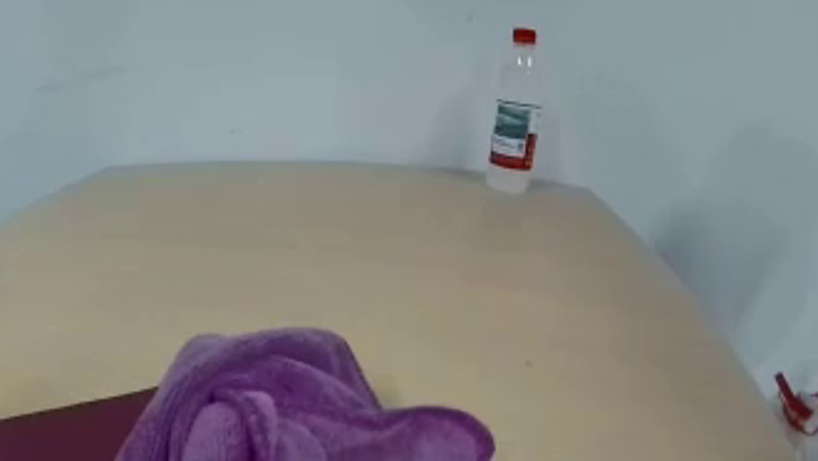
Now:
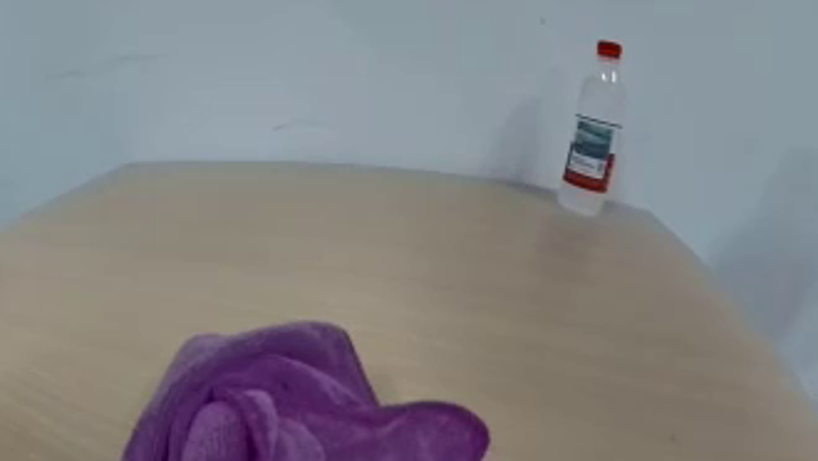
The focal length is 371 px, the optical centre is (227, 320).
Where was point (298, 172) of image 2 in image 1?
[249, 168]
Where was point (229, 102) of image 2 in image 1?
[190, 108]
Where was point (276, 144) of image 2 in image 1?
[233, 144]
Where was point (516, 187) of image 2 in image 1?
[452, 172]
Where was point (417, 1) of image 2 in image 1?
[352, 8]
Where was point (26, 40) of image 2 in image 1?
[12, 55]
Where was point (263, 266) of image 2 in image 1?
[192, 244]
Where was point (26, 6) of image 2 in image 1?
[11, 23]
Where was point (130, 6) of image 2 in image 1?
[102, 23]
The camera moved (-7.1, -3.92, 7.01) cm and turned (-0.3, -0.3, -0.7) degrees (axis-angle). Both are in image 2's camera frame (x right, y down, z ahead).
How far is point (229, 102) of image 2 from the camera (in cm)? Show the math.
Match in image 1: (190, 108)
Lens distortion: too large to triangulate
Estimated depth ≈ 64.3 cm
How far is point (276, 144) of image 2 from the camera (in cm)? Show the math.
Match in image 1: (233, 144)
Lens distortion: too large to triangulate
Estimated depth ≈ 65.7 cm
